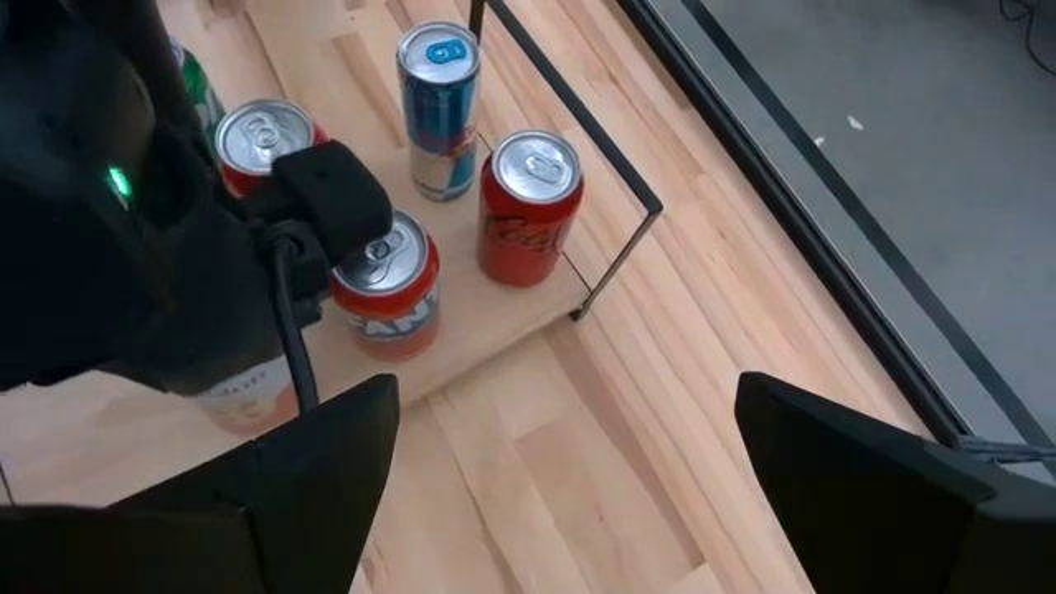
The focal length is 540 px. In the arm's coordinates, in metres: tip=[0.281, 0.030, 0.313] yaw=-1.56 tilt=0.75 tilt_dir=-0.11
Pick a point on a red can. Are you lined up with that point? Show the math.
Red can: pixel (533, 172)
Spot straight below the gripper: (493, 484)
Offset right in the picture ≈ 0.012 m
Offset up in the picture ≈ 0.170 m
Picture right, in the arm's axes = (cos(yaw), sin(yaw)) = (cos(-1.56), sin(-1.56)) = (0.011, -1.000)
Picture up, in the arm's axes = (-sin(yaw), cos(yaw)) = (1.000, 0.011)
Move = offset right × picture right + offset up × picture up = 0.012 × (0.011, -1.000) + 0.170 × (1.000, 0.011) = (0.170, -0.010) m
Target = tip + move = (0.281, 0.030) + (0.170, -0.010) = (0.451, 0.020) m
Length of the move = √(0.170² + (-0.010)²) = 0.170 m
Lined up (within 0.02 m)? 0.170 ≥ 0.02, so no
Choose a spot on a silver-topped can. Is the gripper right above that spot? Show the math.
Silver-topped can: pixel (386, 278)
Spot straight below the gripper: (493, 484)
Offset right in the picture ≈ -0.068 m
Offset up in the picture ≈ 0.096 m
Picture right, in the arm's axes = (cos(yaw), sin(yaw)) = (cos(-1.56), sin(-1.56)) = (0.011, -1.000)
Picture up, in the arm's axes = (-sin(yaw), cos(yaw)) = (1.000, 0.011)
Move = offset right × picture right + offset up × picture up = -0.068 × (0.011, -1.000) + 0.096 × (1.000, 0.011) = (0.095, 0.069) m
Target = tip + move = (0.281, 0.030) + (0.095, 0.069) = (0.376, 0.099) m
Length of the move = √(0.095² + 0.069²) = 0.117 m
Lined up (within 0.02 m)? 0.117 ≥ 0.02, so no
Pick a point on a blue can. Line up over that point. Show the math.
Blue can: pixel (438, 55)
Spot straight below the gripper: (493, 484)
Offset right in the picture ≈ -0.049 m
Offset up in the picture ≈ 0.245 m
Picture right, in the arm's axes = (cos(yaw), sin(yaw)) = (cos(-1.56), sin(-1.56)) = (0.011, -1.000)
Picture up, in the arm's axes = (-sin(yaw), cos(yaw)) = (1.000, 0.011)
Move = offset right × picture right + offset up × picture up = -0.049 × (0.011, -1.000) + 0.245 × (1.000, 0.011) = (0.244, 0.052) m
Target = tip + move = (0.281, 0.030) + (0.244, 0.052) = (0.525, 0.082) m
Length of the move = √(0.244² + 0.052²) = 0.249 m
Lined up to begin with (within 0.02 m)? 0.249 ≥ 0.02, so no
